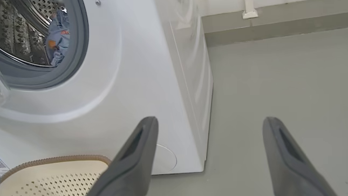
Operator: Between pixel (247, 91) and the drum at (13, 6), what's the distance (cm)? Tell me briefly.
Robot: The distance separating pixel (247, 91) and the drum at (13, 6) is roughly 70.8 cm.
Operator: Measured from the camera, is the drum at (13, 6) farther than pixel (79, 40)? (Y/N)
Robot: Y
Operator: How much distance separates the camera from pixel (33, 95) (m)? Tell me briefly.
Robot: The camera sees pixel (33, 95) at a depth of 0.569 m.
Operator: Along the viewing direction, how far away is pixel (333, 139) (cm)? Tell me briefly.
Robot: The estimated depth of pixel (333, 139) from the camera is 59.4 cm.
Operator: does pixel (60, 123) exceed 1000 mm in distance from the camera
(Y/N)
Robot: N
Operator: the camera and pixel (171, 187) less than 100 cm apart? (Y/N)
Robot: Y
